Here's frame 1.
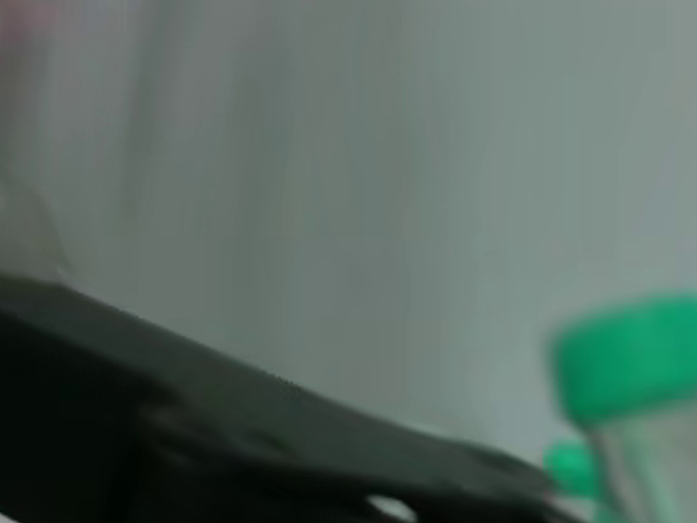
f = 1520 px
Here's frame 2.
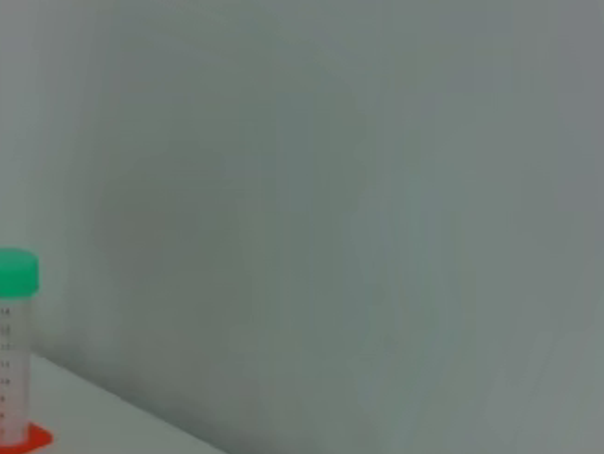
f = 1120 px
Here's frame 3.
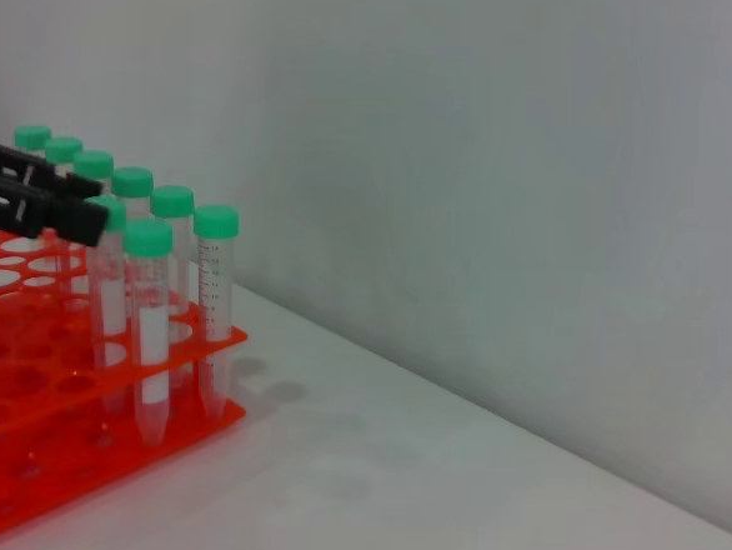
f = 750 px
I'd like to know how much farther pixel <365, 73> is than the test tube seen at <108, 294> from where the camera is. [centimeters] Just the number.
8.0

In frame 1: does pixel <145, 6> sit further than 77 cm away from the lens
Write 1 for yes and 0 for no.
1

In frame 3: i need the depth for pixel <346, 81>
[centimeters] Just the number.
46.2

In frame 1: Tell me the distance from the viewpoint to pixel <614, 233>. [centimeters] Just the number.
67.4

